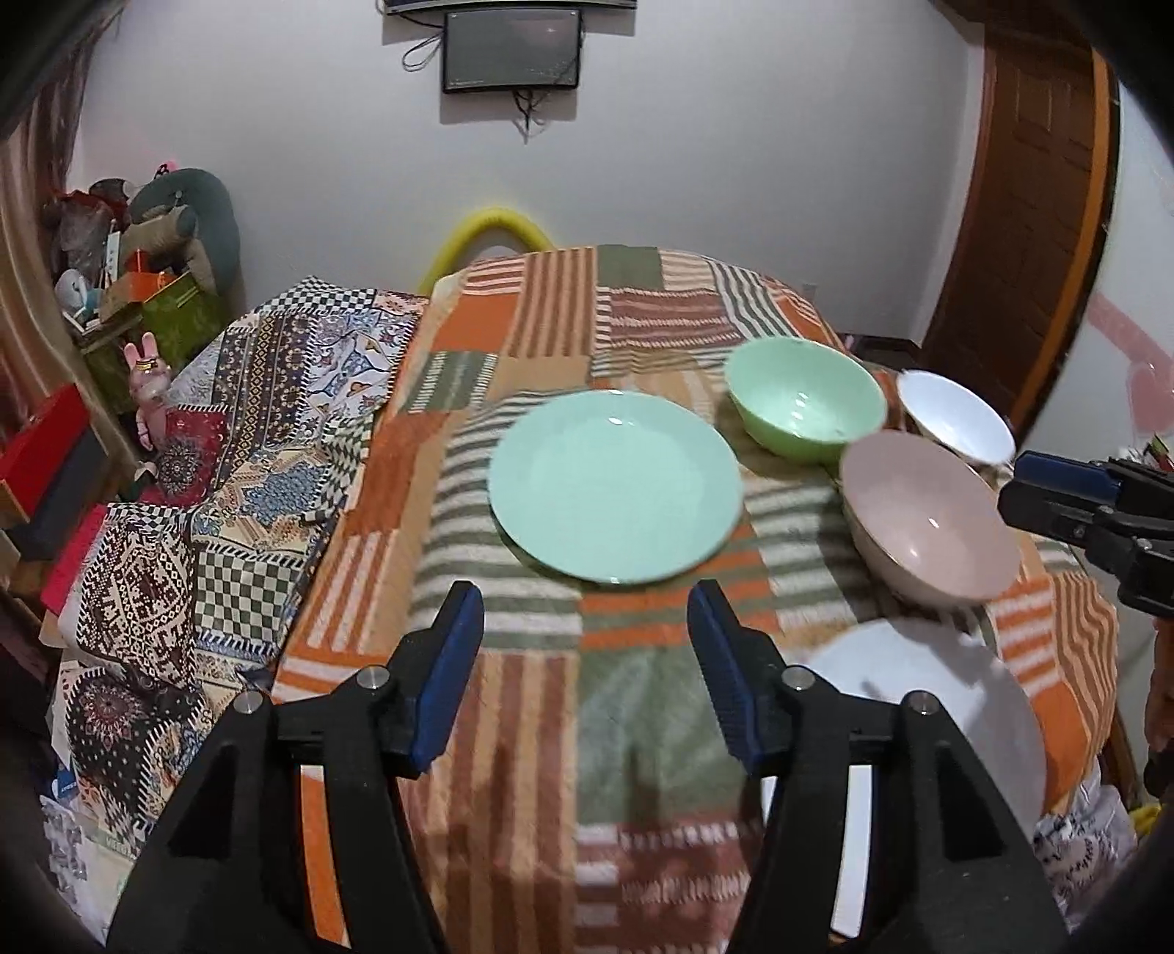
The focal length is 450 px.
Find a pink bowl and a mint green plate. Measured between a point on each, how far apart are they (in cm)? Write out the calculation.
Pink bowl: at (929, 516), depth ~ 27.9 cm
Mint green plate: at (615, 486), depth ~ 33.7 cm
Difference in the image plane ~ 24.9 cm
Depth difference = 33.7 - 27.9 = 5.8 cm
Distance = sqrt(difference in the image plane**2 + depth difference**2) = sqrt(24.9**2 + 5.8**2) = 25.6 cm
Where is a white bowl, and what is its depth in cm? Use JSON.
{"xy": [954, 415], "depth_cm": 36.8}
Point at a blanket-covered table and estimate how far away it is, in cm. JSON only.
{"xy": [514, 734], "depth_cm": 21.0}
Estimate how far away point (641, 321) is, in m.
0.64
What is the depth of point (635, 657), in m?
0.24
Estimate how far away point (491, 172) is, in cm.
115.2
